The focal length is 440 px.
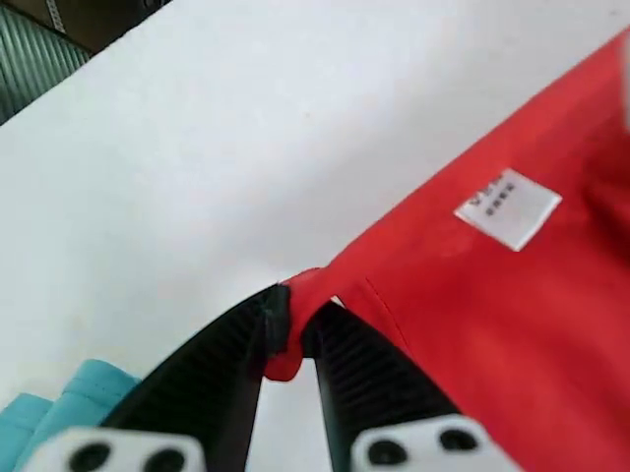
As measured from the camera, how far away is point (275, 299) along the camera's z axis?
0.124 m

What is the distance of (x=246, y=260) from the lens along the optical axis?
26.4cm

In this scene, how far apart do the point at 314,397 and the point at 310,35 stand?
0.208m

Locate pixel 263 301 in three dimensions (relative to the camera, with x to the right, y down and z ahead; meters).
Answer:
(-0.015, 0.019, 0.126)

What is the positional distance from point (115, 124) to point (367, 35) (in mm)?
177

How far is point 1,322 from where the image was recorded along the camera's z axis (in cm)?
32.1

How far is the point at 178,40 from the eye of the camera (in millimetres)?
294

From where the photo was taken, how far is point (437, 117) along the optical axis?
23.7 cm

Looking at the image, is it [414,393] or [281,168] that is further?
[281,168]

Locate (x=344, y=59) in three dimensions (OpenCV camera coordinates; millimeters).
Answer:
(17, -101, 256)

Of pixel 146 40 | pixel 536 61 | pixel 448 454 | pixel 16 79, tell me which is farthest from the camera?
pixel 16 79

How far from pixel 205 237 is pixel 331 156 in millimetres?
92

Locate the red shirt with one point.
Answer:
(472, 325)

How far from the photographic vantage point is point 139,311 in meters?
0.284

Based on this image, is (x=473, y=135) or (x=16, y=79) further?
(x=16, y=79)

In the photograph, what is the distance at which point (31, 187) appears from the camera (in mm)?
323

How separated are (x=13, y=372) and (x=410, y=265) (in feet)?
0.945

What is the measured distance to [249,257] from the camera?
0.264 m
